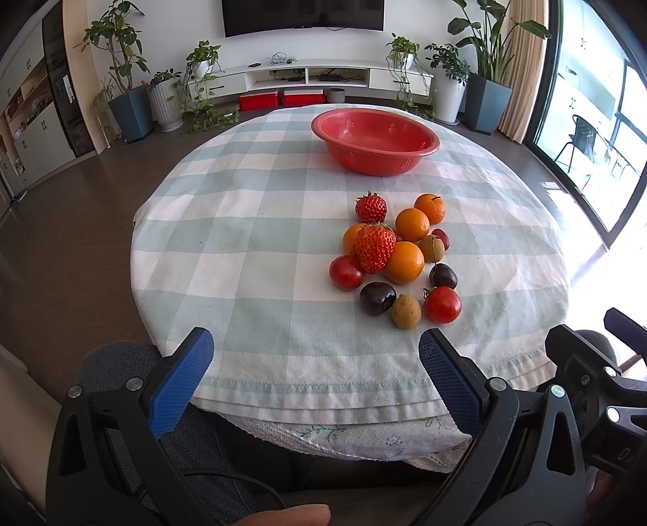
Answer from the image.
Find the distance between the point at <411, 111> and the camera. 1639 mm
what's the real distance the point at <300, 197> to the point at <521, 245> 314 mm
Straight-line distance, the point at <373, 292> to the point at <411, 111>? 2012 mm
